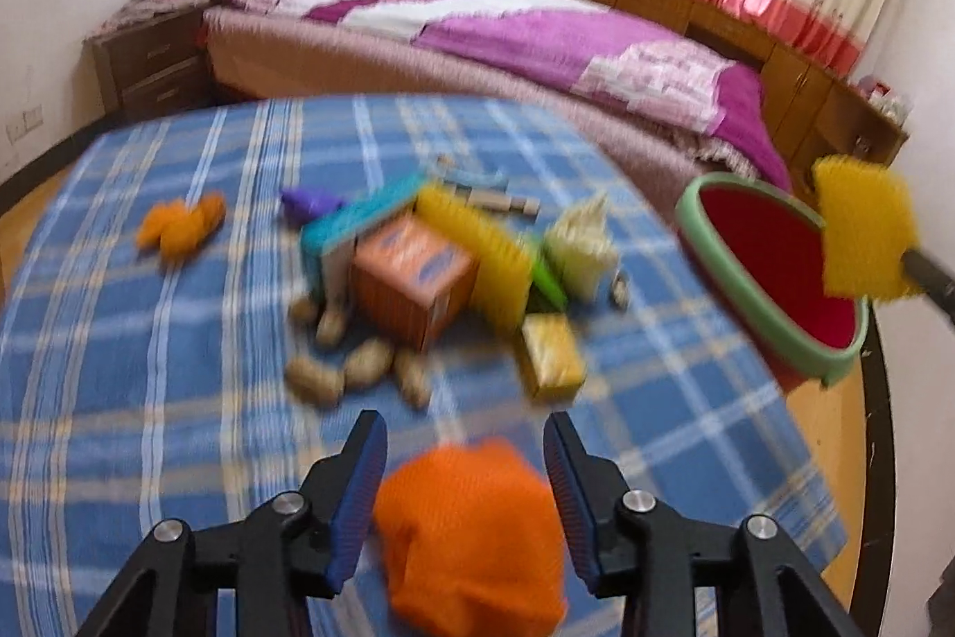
Which has the lower depth value, the orange box @ <412, 281> or the nightstand @ <154, 71>? The orange box.
Estimate the orange box @ <412, 281>'s real width, not how big it looks in the image. [millimeters] No need to be exact. Don't use digits. Sixty-two millimetres.
Let me check the distance from the teal box @ <327, 242> to the orange box @ <412, 281>. [millimeters] No need to be exact. Don't use digits. Forty-seven millimetres.
